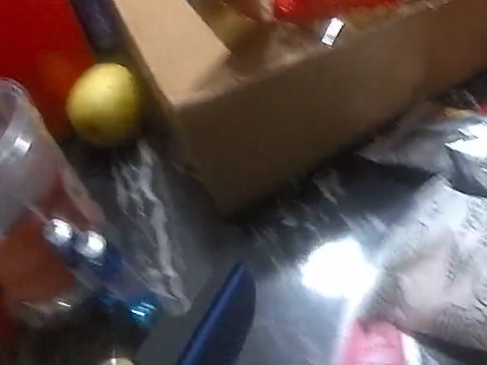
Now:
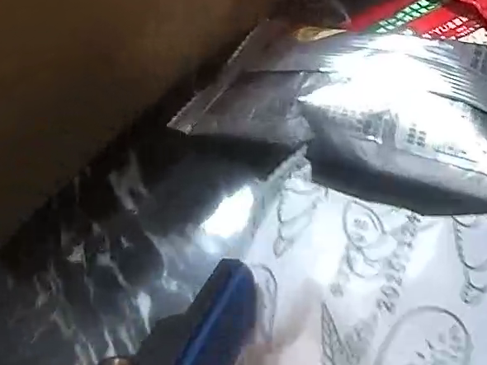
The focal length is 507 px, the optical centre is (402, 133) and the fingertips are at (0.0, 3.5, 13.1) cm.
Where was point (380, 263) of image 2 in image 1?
[485, 224]
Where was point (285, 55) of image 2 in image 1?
[437, 122]
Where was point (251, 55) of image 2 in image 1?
[415, 121]
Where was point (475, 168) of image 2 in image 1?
out of view
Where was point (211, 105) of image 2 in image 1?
[390, 146]
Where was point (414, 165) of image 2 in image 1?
out of view
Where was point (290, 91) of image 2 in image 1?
[440, 142]
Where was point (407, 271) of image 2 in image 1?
out of view
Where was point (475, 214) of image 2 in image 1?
out of view
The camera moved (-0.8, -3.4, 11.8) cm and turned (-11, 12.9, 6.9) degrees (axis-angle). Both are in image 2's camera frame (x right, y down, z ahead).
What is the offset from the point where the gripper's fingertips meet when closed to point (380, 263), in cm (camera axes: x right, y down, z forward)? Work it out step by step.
Match in image 1: (485, 224)
Lens distortion: small
Without the rotation = (485, 224) rotated by (11, -12.9, -6.9) degrees = (374, 122)
Parallax in y = 122 - 263 = -141 px
Pixels from centre = 122 - 133 = -11 px
Depth = (focal length * move down - pixels from centre * move ahead) / parallax = (507 * (-3.4) - (-11) * 11.8) / (-141) = (-1723.8 - (-129.8)) / (-141) = -1594 / (-141) = 11.3 cm
Right of the camera = (x - centre x) * depth / focal length = (380 - 402) * 11.3 / 507 = -0.5 cm
Down from the camera = (y - centre y) * depth / focal length = (263 - 133) * 11.3 / 507 = 2.9 cm
Offset = (right, down, depth) - fingertips = (-0.5, 2.9, 11.3) - (0.0, 3.5, 13.1) = (-0.5, -0.6, -1.8) cm
If I closed now, would that point be between the fingertips? yes
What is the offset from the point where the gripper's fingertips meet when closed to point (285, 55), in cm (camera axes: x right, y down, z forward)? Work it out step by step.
Match in image 1: (437, 122)
Lens distortion: too large to triangulate
Estimated depth: about 16.8 cm
Right of the camera = (x - centre x) * depth / focal length = (285 - 402) * 16.8 / 507 = -3.9 cm
Down from the camera = (y - centre y) * depth / focal length = (55 - 133) * 16.8 / 507 = -2.6 cm
Offset = (right, down, depth) - fingertips = (-3.9, -2.6, 16.8) - (0.0, 3.5, 13.1) = (-3.9, -6.1, 3.7) cm
If I closed now, would that point be between the fingertips? no
